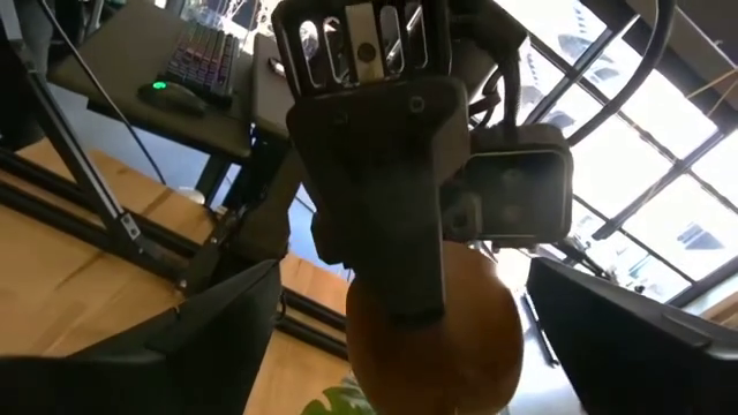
- Which horizontal and vertical shift centers the end effector on the brown kiwi seen at x=462, y=334 in cm? Format: JSON Positive means right and up.
- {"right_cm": 1.0, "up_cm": -0.2}
- What's the distance from my viewpoint to the brown kiwi seen at x=462, y=334 in cm? Format: JSON
- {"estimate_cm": 8.7}
